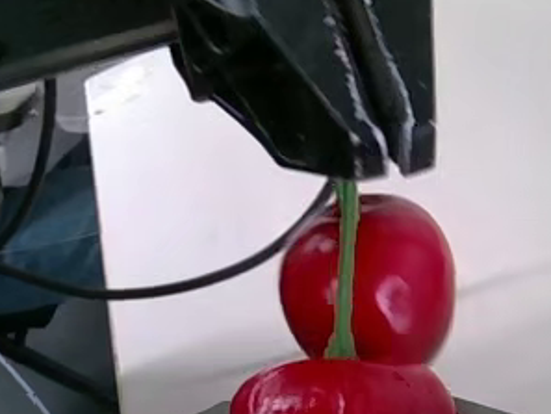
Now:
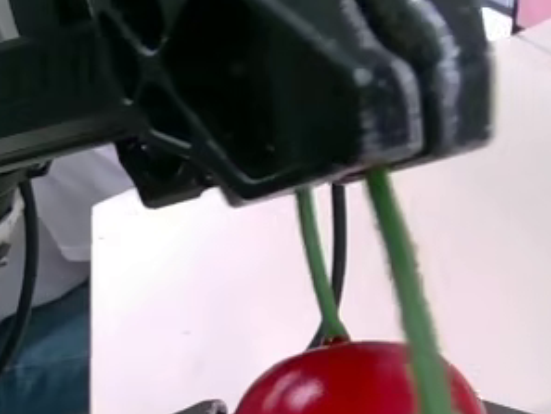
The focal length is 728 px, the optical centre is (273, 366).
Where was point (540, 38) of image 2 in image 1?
out of view
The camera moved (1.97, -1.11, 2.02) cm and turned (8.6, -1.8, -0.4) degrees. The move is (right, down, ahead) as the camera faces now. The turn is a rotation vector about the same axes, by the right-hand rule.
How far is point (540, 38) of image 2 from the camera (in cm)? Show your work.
Same point in image 1: out of view, so can't triangulate
Estimated depth ≈ 58.9 cm
